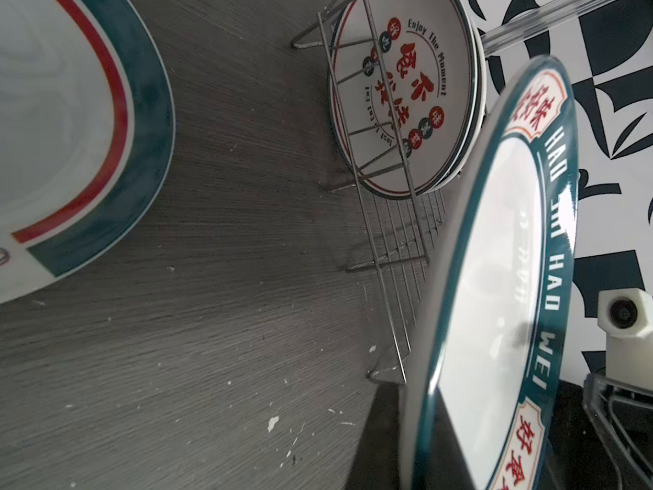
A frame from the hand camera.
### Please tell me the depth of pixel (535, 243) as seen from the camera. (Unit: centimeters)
17.6 centimeters

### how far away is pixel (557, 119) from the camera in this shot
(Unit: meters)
0.144 meters

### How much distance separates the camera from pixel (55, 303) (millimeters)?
215 millimeters

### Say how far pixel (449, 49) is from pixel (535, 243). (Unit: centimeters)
17.5 centimeters

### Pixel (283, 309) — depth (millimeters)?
317 millimeters

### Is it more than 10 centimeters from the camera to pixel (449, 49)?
yes

